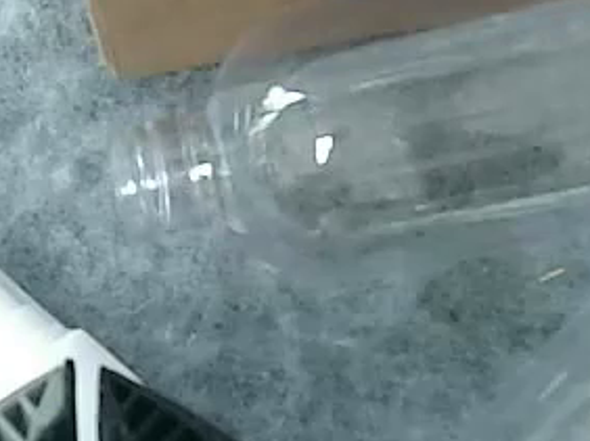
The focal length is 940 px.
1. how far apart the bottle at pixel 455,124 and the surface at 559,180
Looks like 1.9 centimetres.
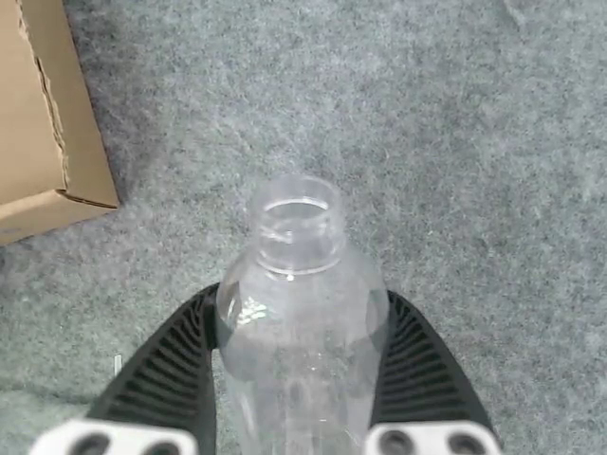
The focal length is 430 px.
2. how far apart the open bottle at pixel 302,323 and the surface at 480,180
Looks like 14.3 centimetres.
